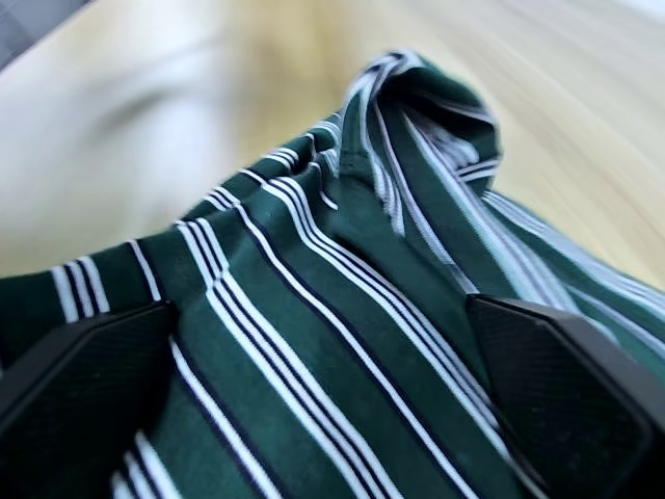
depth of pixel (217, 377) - 83 mm
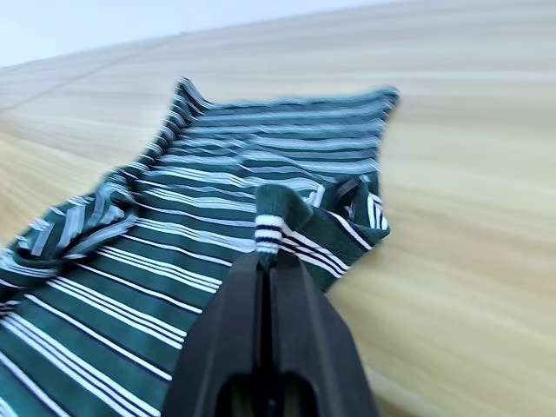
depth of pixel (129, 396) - 129 mm
